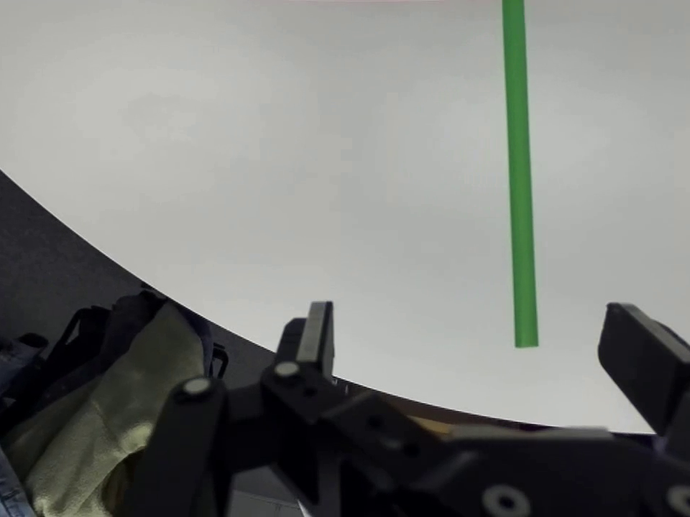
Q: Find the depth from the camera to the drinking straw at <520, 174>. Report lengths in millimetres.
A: 166 millimetres.
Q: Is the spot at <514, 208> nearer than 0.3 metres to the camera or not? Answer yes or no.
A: Yes.
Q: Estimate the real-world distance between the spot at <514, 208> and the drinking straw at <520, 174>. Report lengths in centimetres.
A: 1.2 centimetres.
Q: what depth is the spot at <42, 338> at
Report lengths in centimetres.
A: 139.2 centimetres.
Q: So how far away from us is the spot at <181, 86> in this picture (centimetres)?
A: 39.4 centimetres.
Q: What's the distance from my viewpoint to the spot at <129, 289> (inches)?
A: 98.4 inches.
